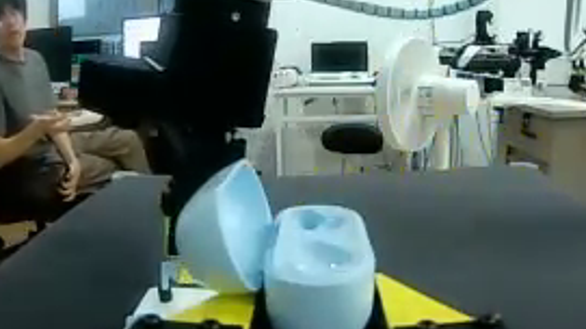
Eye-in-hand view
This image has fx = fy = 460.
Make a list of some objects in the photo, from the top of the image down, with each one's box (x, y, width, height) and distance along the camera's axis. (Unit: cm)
- black computer monitor: [26, 26, 48, 58], 239.7 cm
- white electric fan: [374, 37, 106, 132], 121.2 cm
- black computer monitor: [311, 41, 57, 33], 253.1 cm
- black stool: [320, 123, 63, 50], 205.2 cm

